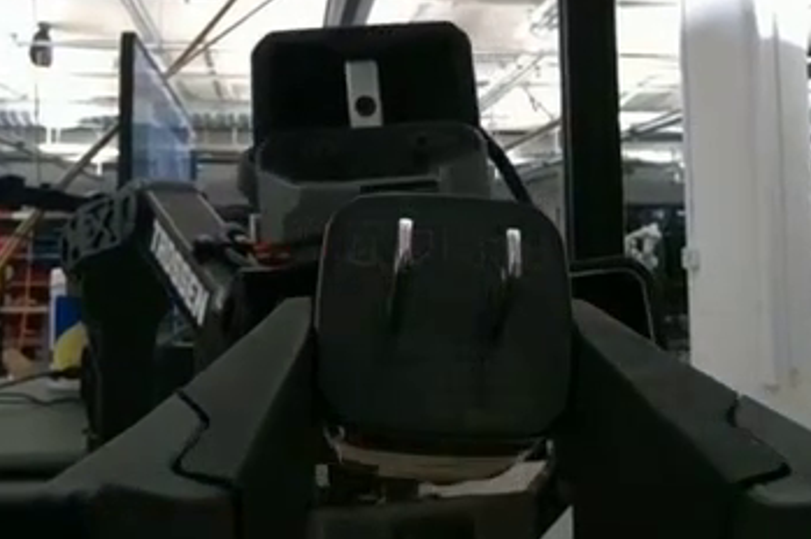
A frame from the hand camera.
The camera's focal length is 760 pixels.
What's the grasp width for the black plug block (centimeters)? Tell me briefly. Close to 3.2 cm.
What's the depth to the black plug block (centimeters)? Answer in a sentence. That's 9.2 cm.
